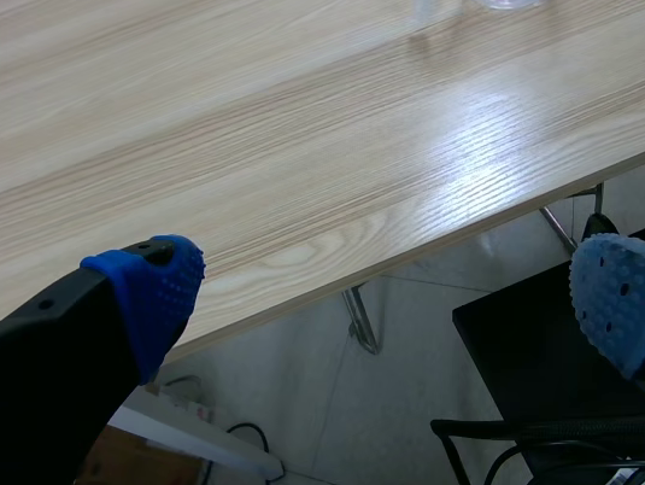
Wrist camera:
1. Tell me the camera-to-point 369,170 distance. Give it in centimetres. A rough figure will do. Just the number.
34
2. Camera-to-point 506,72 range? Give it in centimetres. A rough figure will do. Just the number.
36
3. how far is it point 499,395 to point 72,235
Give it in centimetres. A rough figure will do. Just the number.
42
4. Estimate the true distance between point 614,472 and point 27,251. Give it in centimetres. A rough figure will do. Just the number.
51
